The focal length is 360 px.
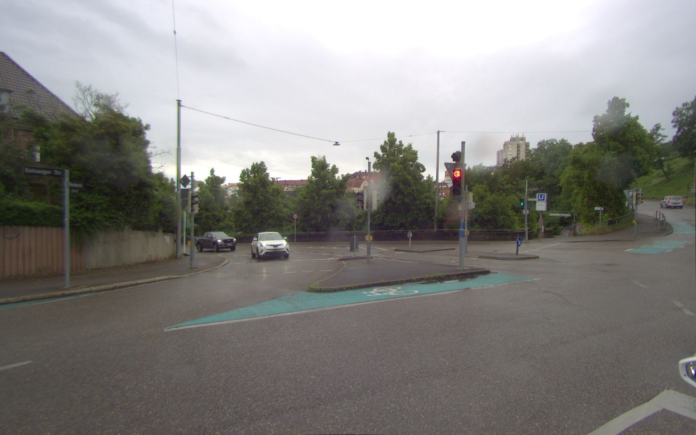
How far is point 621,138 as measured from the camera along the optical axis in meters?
32.2

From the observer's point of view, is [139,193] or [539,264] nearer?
[539,264]

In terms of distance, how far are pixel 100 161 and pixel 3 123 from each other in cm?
964

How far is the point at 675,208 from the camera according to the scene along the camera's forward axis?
49.8 meters

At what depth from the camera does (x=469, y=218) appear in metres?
32.3

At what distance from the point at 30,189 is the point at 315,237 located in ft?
78.6

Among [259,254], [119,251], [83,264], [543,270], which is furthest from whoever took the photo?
[259,254]

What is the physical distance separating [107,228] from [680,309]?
57.7 ft

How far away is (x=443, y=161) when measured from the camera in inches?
458

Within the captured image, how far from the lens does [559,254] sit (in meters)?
15.7

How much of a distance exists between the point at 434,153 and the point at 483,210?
643cm

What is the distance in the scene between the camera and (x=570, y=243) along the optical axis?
68.2 ft

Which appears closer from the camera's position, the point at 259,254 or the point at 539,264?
the point at 539,264

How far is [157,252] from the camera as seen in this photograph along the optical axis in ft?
60.6

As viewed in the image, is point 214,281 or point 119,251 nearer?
point 214,281

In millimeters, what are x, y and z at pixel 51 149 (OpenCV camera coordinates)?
(-10328, -2333, 12311)

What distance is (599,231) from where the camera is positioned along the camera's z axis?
1118 inches

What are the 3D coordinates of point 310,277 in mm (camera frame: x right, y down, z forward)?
(-1176, 1616, 10527)

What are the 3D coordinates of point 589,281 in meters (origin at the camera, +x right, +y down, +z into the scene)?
(6.06, 1.49, 9.06)

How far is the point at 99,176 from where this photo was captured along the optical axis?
13.4 metres

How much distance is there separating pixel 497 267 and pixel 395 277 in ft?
15.2

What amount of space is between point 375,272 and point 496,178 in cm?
7648

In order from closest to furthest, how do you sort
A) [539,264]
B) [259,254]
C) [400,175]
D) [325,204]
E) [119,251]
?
[539,264] < [119,251] < [259,254] < [400,175] < [325,204]
